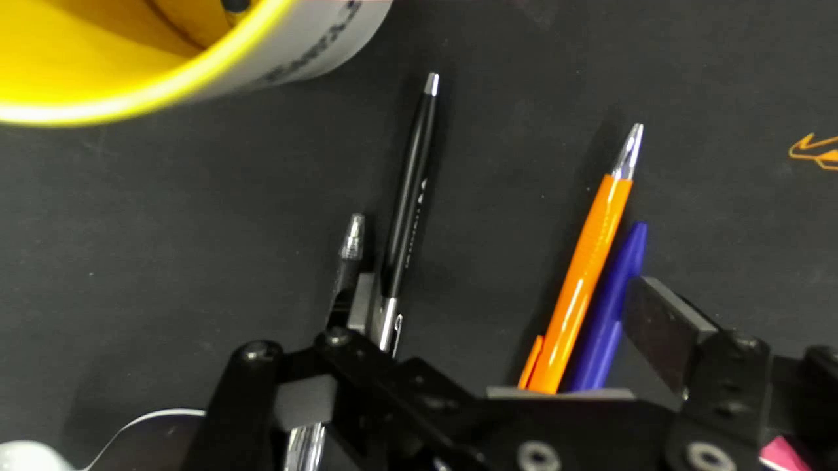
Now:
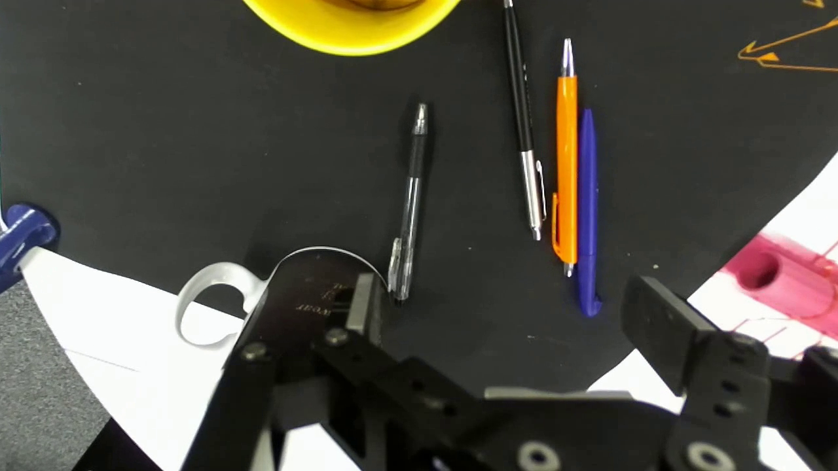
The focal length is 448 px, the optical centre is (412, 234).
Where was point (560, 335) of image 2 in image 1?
out of view
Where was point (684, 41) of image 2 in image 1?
[714, 130]
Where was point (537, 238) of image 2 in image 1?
hidden
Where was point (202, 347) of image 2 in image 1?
out of view
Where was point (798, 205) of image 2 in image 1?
out of view
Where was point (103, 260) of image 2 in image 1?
out of view
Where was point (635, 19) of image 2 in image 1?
[644, 97]
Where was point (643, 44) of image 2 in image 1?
[657, 132]
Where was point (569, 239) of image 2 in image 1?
hidden
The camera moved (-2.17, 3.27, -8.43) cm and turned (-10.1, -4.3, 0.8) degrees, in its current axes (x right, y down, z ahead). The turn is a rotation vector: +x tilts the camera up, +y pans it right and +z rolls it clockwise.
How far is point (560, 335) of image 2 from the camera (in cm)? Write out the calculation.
Same point in image 1: out of view, so can't triangulate
Depth ≈ 31.9 cm
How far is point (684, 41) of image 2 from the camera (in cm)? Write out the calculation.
Same point in image 1: (714, 130)
Lens distortion: small
With the camera's turn undone = (714, 130) rotated by (10.1, 4.3, -0.8) degrees = (785, 28)
Disparity in x = 785 - 684 = 101 px
Pixels from centre = 785 - 412 = 373 px
Depth = (focal length · move right - pixels from centre · move ahead) / disparity = (448 · (-2.17) - 373 · (-8.43)) / 101 = (-972.16 - (-3144.39)) / 101 = 2172.23 / 101 = 21.5 cm
